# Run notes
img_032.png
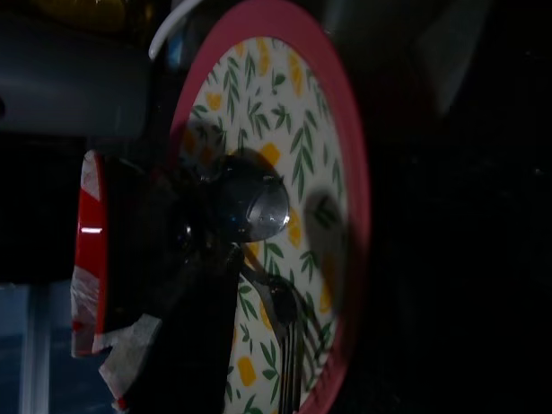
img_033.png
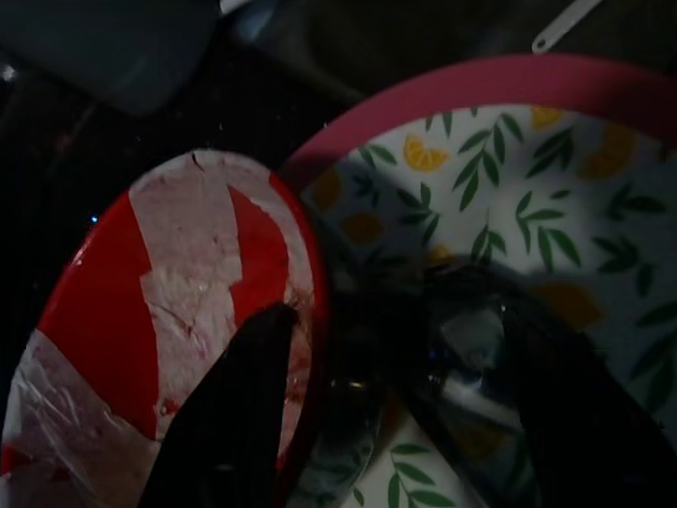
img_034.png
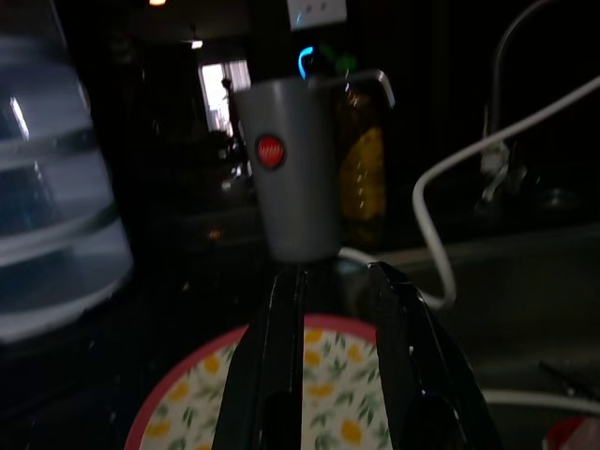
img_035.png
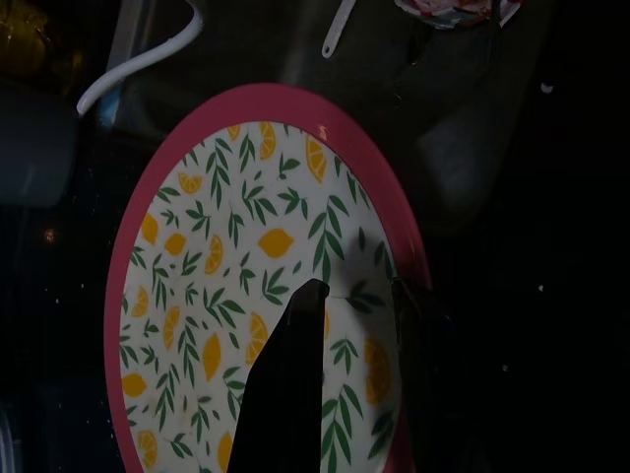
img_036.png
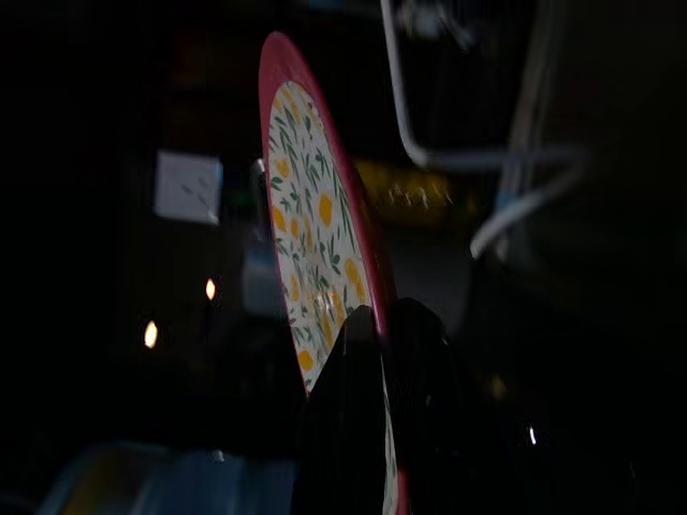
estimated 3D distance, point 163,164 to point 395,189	310mm
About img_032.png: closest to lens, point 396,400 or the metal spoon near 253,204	point 396,400
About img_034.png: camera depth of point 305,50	561mm
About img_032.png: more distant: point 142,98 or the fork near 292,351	point 142,98
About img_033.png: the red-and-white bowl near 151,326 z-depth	198mm
